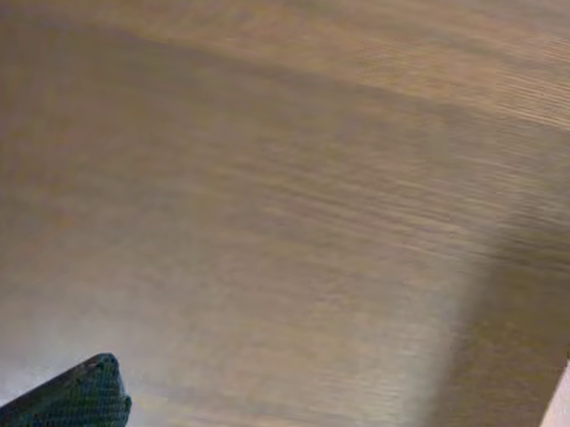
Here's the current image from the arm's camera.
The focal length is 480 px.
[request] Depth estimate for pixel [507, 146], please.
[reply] Approx. 314 mm.
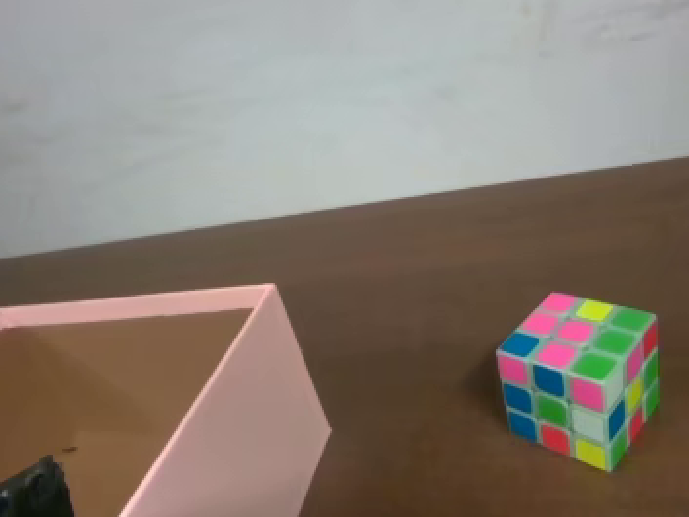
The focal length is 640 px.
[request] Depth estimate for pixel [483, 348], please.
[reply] Approx. 394 mm.
